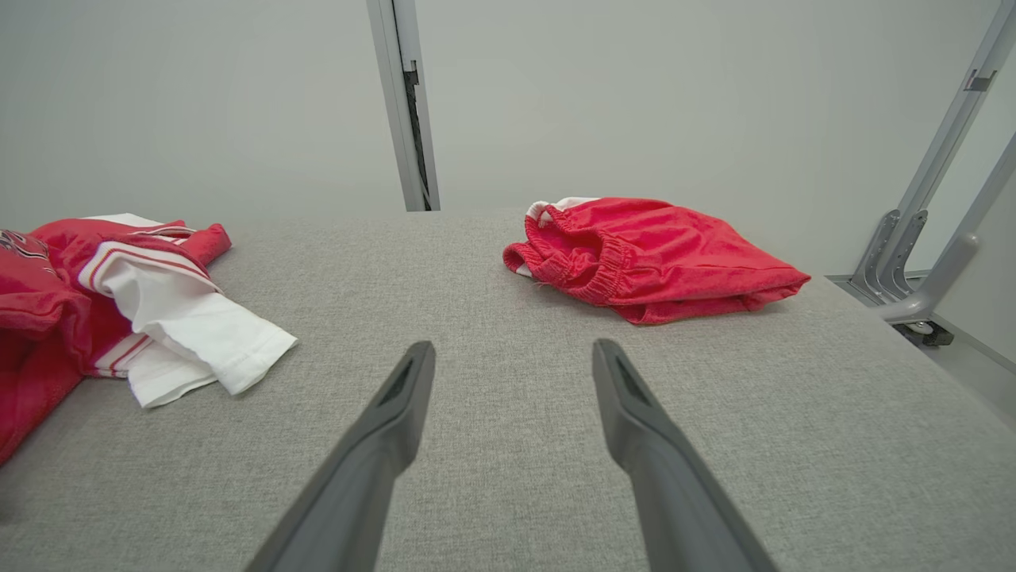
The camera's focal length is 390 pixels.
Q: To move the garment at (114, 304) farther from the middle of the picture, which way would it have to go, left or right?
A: Left
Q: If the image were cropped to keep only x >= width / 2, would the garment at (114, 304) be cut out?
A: Yes
